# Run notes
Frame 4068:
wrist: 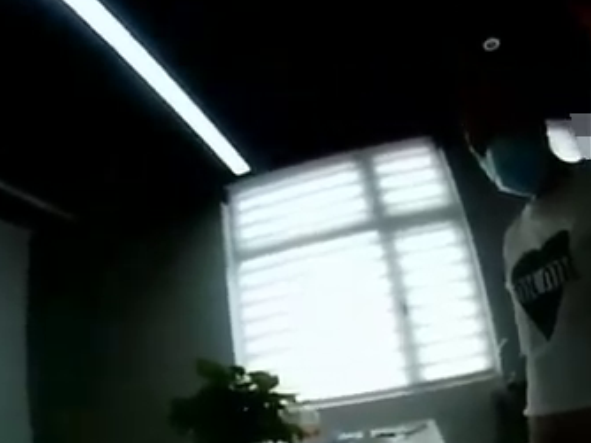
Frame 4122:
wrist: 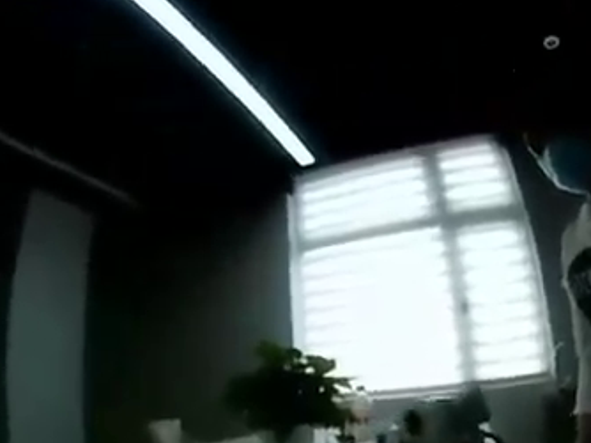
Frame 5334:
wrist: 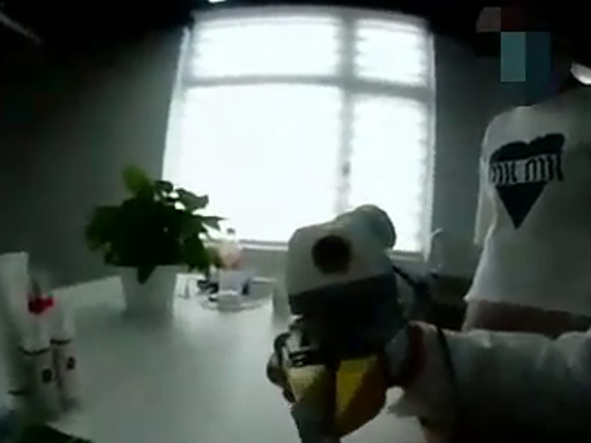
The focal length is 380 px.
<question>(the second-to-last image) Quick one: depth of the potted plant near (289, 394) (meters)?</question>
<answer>0.94m</answer>
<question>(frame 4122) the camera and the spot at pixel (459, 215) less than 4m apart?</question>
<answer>yes</answer>
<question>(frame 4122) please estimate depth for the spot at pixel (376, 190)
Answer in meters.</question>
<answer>2.82m</answer>
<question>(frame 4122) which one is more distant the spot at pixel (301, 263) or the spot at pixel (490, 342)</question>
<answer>the spot at pixel (301, 263)</answer>
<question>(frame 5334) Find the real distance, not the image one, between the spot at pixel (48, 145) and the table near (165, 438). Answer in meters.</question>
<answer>2.76m</answer>
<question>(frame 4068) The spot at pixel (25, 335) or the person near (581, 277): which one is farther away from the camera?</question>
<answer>the spot at pixel (25, 335)</answer>
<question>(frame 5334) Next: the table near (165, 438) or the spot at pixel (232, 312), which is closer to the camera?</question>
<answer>the table near (165, 438)</answer>
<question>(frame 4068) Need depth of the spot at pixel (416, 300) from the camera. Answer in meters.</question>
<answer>2.37m</answer>
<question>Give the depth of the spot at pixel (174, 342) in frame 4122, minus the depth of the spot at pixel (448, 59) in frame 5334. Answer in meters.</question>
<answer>0.53m</answer>
